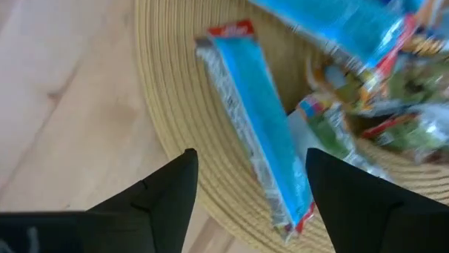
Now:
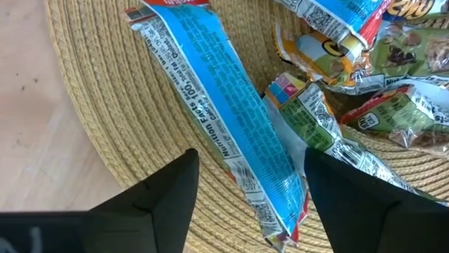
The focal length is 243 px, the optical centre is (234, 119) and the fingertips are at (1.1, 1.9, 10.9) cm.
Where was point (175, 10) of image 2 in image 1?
[229, 40]
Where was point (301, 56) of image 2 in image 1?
[326, 83]
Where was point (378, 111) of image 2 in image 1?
[392, 131]
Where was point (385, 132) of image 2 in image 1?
[399, 149]
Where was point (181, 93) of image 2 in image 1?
[225, 106]
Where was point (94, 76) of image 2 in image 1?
[166, 91]
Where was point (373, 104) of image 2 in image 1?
[388, 125]
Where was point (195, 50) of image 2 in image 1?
[239, 72]
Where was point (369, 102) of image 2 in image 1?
[384, 123]
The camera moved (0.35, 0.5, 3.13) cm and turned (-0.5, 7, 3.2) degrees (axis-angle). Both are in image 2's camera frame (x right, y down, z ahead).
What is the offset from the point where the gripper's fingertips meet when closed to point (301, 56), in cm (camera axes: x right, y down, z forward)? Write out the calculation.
Same point in image 1: (326, 83)
Lens distortion: small
Without the rotation = (326, 83) rotated by (0.5, -7, -3.2) degrees = (291, 78)
Disparity in y = 78 − 56 = 22 px
Pixels from centre = 78 − 119 = -41 px
Depth = (focal length × move down − pixels from centre × move ahead) / disparity = (243 × 0.5 − (-41) × 3.13) / 22 = (121.5 − (-128.33)) / 22 = 249.83 / 22 = 11.4 cm
Right of the camera = (x − centre x) × depth / focal length = (301 − 234) × 11.4 / 243 = 3.1 cm
Down from the camera = (y − centre y) × depth / focal length = (56 − 119) × 11.4 / 243 = -3.0 cm
From the fingertips = (right, down, depth) − fingertips = (3.1, -3.0, 11.4) − (1.1, 1.9, 10.9) = (2.0, -4.9, 0.5) cm
Between the fingers? no
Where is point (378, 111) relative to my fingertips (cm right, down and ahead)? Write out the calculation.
Same point in image 1: (392, 131)
Lens distortion: small
Without the rotation = (392, 131) rotated by (0.5, -7, -3.2) degrees = (353, 121)
Disparity in x = 353 − 378 = -25 px
Pixels from centre = 353 − 234 = 119 px
Depth = (focal length × move right − pixels from centre × move ahead) / disparity = (243 × 0.35 − 119 × 3.13) / (-25) = (85.05 − 372.47) / (-25) = -287.42 / (-25) = 11.5 cm
Right of the camera = (x − centre x) × depth / focal length = (378 − 234) × 11.5 / 243 = 6.8 cm
Down from the camera = (y − centre y) × depth / focal length = (111 − 119) × 11.5 / 243 = -0.4 cm
From the fingertips = (right, down, depth) − fingertips = (6.8, -0.4, 11.5) − (1.1, 1.9, 10.9) = (5.7, -2.3, 0.6) cm
Between the fingers? no
